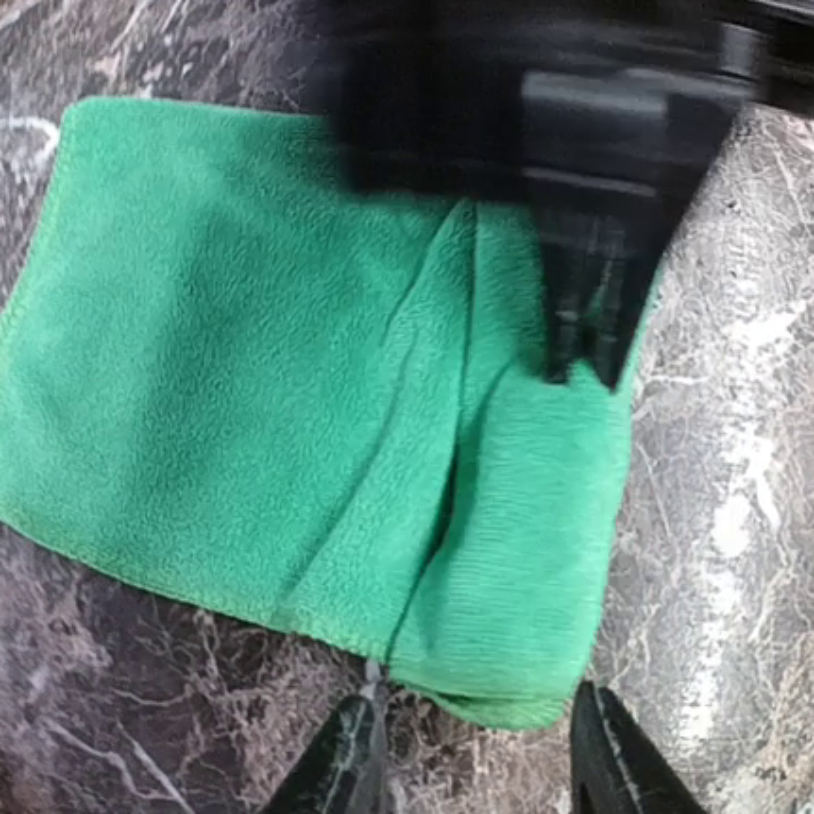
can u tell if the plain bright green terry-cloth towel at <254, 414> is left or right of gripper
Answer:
Left.
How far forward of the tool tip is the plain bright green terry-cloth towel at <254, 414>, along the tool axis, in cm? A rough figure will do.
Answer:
9cm.
